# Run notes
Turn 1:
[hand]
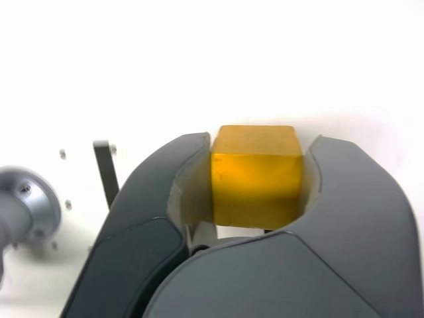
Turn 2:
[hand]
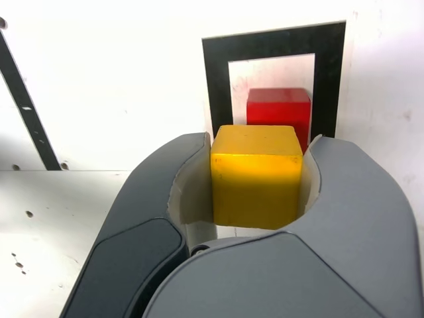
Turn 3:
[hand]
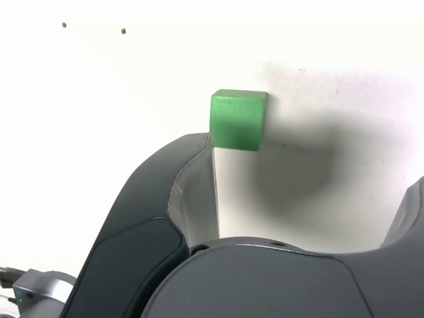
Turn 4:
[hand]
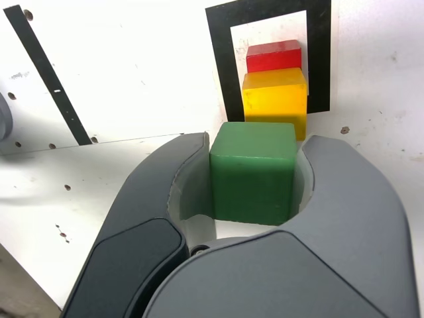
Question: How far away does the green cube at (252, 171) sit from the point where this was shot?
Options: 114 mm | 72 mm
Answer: 114 mm

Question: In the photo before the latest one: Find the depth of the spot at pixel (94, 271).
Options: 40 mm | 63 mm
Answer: 63 mm

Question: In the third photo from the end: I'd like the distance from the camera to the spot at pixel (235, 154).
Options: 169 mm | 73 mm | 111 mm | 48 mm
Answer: 111 mm

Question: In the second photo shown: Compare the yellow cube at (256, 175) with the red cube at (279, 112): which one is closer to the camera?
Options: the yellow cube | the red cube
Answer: the yellow cube

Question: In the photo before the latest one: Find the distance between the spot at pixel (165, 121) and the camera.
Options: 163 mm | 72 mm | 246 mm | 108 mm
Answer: 246 mm

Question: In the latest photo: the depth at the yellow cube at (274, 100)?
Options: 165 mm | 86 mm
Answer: 165 mm

